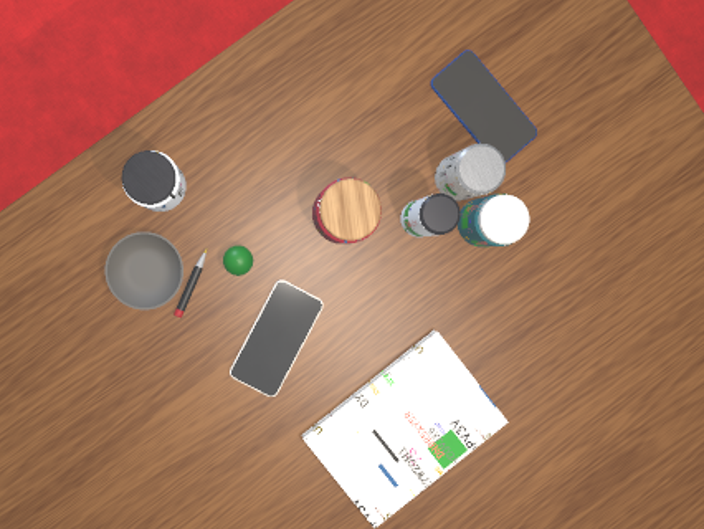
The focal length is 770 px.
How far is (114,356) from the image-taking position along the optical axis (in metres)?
1.077

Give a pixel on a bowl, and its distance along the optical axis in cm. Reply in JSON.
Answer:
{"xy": [144, 270], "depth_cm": 107.7}

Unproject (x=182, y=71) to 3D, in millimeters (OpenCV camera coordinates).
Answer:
(-408, -464, 1850)

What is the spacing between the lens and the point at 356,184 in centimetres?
101.8

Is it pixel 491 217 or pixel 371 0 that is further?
pixel 371 0

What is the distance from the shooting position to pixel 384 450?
3.629 feet

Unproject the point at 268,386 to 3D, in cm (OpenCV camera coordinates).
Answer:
(-11.9, 17.4, 109.8)

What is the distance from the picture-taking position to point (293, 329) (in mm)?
1101

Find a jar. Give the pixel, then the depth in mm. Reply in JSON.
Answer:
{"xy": [347, 210], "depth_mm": 1017}

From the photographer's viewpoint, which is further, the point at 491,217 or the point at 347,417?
the point at 347,417

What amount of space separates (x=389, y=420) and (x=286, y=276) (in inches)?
9.92

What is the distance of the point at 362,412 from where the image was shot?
1.101 meters

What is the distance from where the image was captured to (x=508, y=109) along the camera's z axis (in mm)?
1136

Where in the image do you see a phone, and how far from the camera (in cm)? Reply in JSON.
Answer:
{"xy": [483, 104], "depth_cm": 113.2}

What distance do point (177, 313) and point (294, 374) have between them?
0.190 metres

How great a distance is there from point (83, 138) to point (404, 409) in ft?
3.720

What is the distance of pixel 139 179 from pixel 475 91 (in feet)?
1.622

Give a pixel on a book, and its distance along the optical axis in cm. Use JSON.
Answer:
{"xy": [404, 428], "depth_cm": 110.9}

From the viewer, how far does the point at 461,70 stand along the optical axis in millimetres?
1127

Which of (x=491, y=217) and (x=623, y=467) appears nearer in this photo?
(x=491, y=217)

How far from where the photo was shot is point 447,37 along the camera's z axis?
44.58 inches
